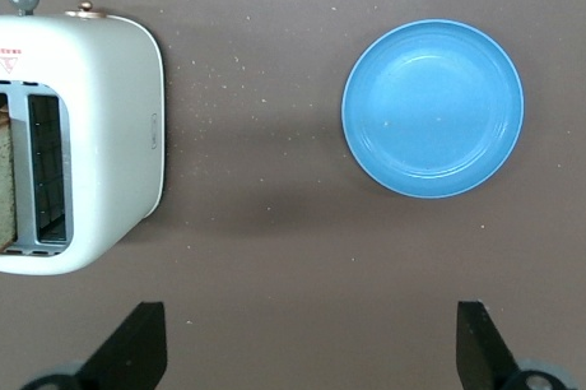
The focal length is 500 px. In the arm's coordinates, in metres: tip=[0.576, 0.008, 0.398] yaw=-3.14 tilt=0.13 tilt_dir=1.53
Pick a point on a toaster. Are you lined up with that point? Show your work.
Toaster: at (78, 80)
Spot straight below the gripper: (337, 102)
Gap right in the image ≈ -0.203 m
Gap up in the image ≈ 0.049 m
Image right, in the arm's axes = (cos(yaw), sin(yaw)) = (cos(-3.14), sin(-3.14)) = (-1.000, -0.002)
Image up, in the arm's axes = (-sin(yaw), cos(yaw)) = (0.002, -1.000)
Move = gap right × image right + gap up × image up = -0.203 × (-1.000, -0.002) + 0.049 × (0.002, -1.000) = (0.203, -0.049) m
New position = tip + move = (0.576, 0.008) + (0.203, -0.049) = (0.779, -0.041) m
Length of the move = √(0.203² + (-0.049)²) = 0.209 m
Lined up (within 0.02 m)? 0.209 ≥ 0.02, so no
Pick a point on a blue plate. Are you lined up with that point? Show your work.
Blue plate: at (432, 97)
Spot straight below the gripper: (337, 102)
Gap right in the image ≈ 0.107 m
Gap up in the image ≈ 0.004 m
Image right, in the arm's axes = (cos(yaw), sin(yaw)) = (cos(-3.14), sin(-3.14)) = (-1.000, -0.002)
Image up, in the arm's axes = (-sin(yaw), cos(yaw)) = (0.002, -1.000)
Move = gap right × image right + gap up × image up = 0.107 × (-1.000, -0.002) + 0.004 × (0.002, -1.000) = (-0.107, -0.004) m
New position = tip + move = (0.576, 0.008) + (-0.107, -0.004) = (0.469, 0.004) m
Length of the move = √((-0.107)² + (-0.004)²) = 0.107 m
Lined up (within 0.02 m)? 0.107 ≥ 0.02, so no
